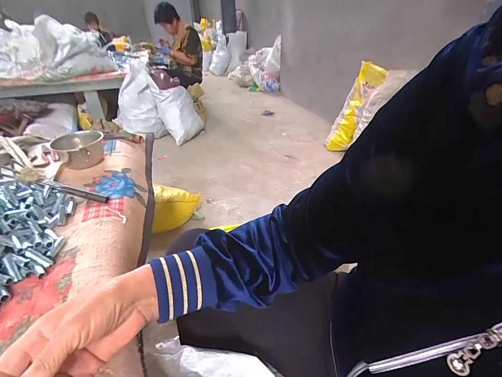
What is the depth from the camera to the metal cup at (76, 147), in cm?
70.5
